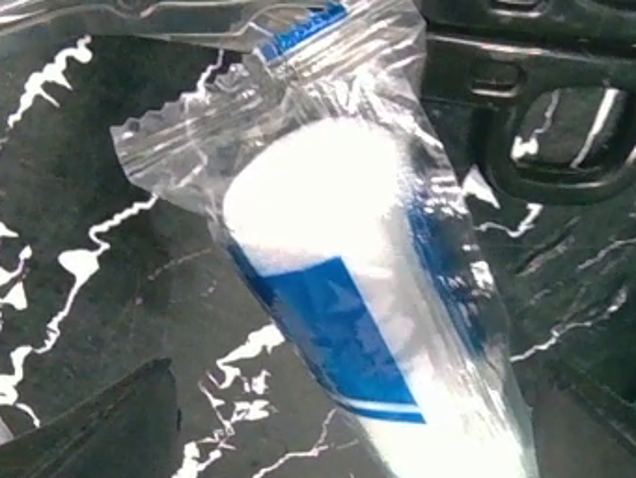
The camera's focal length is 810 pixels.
[INFO] the point at x=420, y=193 range from camera: 0.120m
[INFO] depth at the point at x=219, y=366: 0.174m
[INFO] real distance the point at x=601, y=185 to the point at x=420, y=193: 0.045m
[INFO] camera range to the point at x=414, y=47: 0.123m
[INFO] the point at x=601, y=185 distance from lens: 0.146m
[INFO] the point at x=19, y=385 vs the point at x=444, y=381 nearer camera: the point at x=444, y=381
[INFO] the point at x=88, y=284 camera distance: 0.158m
